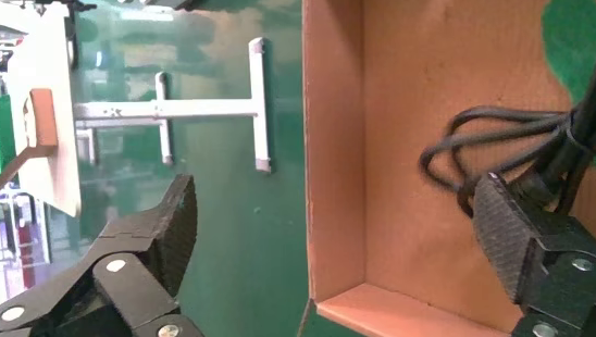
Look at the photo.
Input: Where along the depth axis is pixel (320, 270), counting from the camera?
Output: around 34.6 centimetres
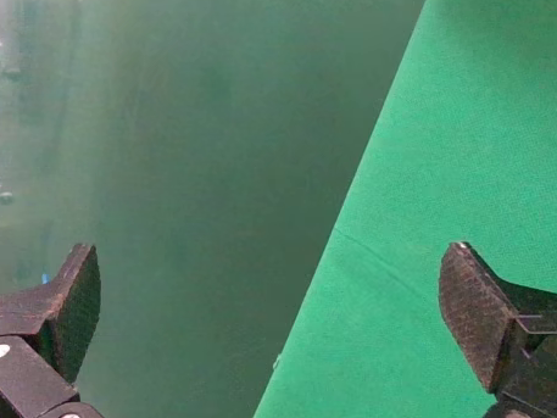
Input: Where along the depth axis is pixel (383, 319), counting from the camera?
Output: around 34.5 centimetres
